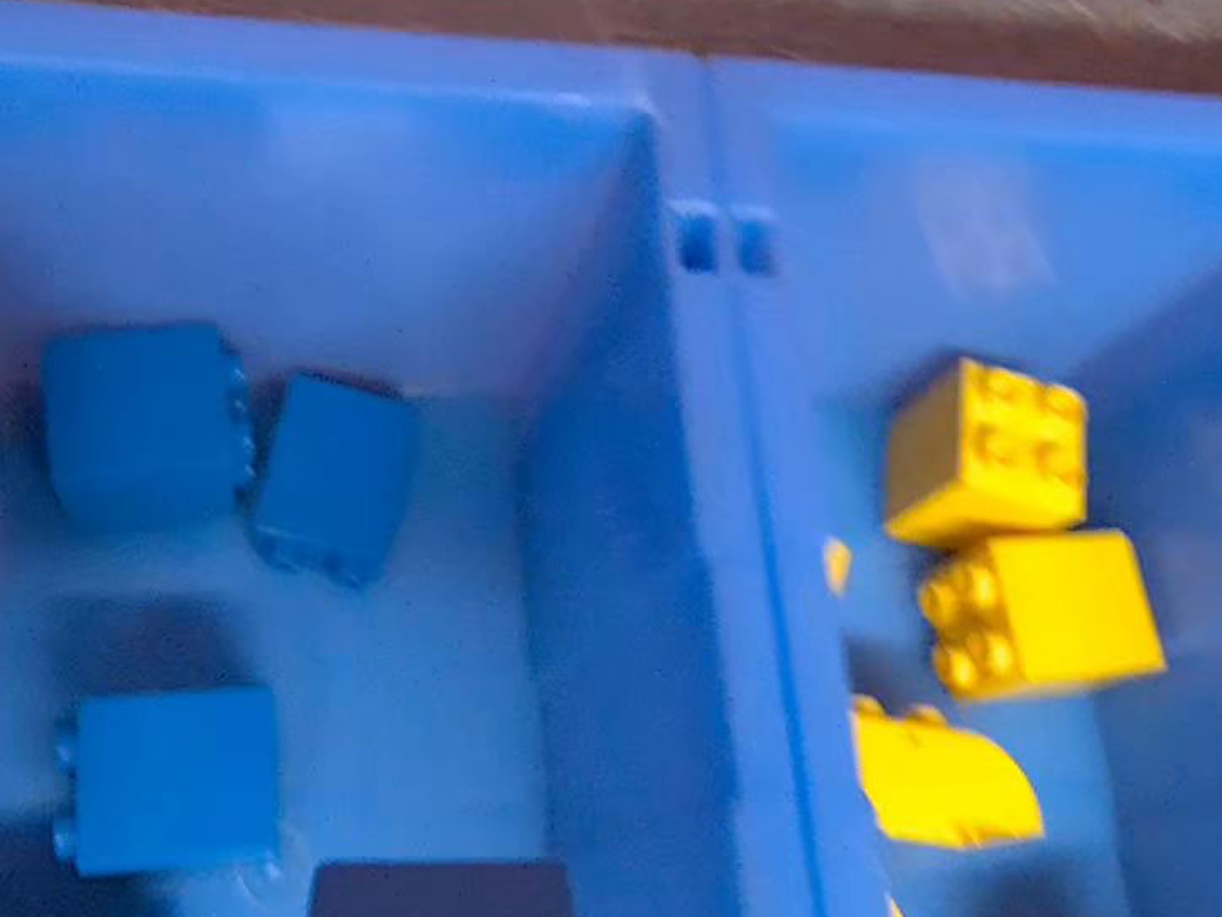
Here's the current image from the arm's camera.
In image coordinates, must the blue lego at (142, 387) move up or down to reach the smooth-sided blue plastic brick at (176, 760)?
down
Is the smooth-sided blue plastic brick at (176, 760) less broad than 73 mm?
yes
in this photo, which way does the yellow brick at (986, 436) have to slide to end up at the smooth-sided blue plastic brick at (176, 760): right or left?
left
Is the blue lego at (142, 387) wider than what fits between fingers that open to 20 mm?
yes
